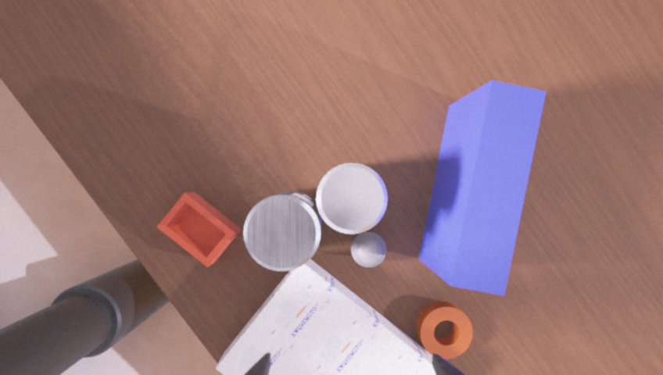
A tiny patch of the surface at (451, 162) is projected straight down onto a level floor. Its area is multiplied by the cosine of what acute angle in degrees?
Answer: 90 deg
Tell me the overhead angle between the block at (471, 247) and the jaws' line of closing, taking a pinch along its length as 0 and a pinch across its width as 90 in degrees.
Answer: 80 deg
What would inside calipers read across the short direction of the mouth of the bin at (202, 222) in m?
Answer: 0.037 m
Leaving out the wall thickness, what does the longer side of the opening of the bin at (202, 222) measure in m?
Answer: 0.061 m
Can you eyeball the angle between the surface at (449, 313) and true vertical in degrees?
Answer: 90 deg
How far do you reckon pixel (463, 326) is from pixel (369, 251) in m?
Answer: 0.159 m
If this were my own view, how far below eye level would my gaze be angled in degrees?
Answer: 88 deg
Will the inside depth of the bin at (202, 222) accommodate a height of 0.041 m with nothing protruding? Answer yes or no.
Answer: no
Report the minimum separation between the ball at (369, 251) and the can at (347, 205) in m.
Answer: 0.019 m
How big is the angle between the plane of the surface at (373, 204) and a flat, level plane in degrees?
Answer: 0 deg
